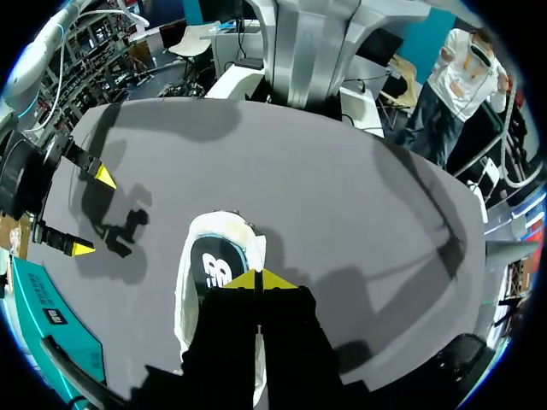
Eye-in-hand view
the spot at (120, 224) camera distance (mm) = 253
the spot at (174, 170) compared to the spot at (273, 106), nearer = spot at (174, 170)
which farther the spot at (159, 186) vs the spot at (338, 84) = spot at (338, 84)
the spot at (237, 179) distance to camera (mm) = 292
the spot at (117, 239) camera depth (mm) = 243
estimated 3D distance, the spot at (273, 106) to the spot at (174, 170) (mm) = 247
